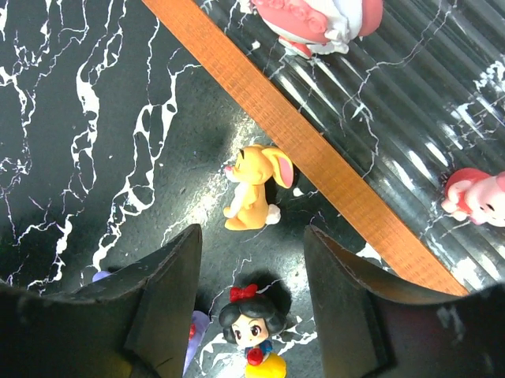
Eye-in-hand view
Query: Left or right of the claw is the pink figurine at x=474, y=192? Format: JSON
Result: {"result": "right"}
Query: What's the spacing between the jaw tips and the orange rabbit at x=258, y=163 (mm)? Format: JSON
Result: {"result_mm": 40}
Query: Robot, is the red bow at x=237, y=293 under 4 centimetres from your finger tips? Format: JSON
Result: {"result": false}
